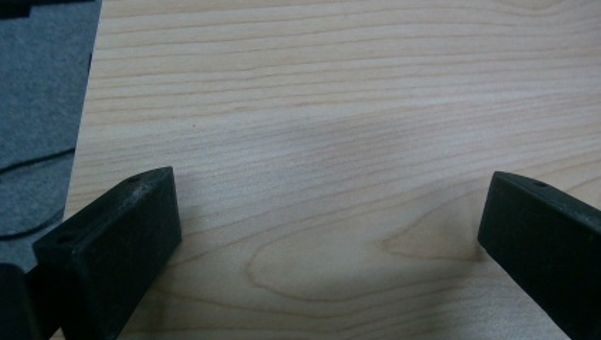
Query: distance the spot at pixel (214, 326) and the spot at pixel (374, 268)
In mm, please.
Result: 50
Query: Of the spot at pixel (374, 268) and the spot at pixel (271, 20), which one is farther from the camera?
Result: spot at pixel (271, 20)
Query: How long would a straight line from the spot at pixel (579, 189) to the spot at pixel (462, 206) be? In mm, please.
Result: 44
Query: Estimate the camera's range to the spot at pixel (214, 326). In mm, please.
Result: 87
Query: Estimate how far from the lens the spot at pixel (579, 189) is. In mm, please.
Result: 108
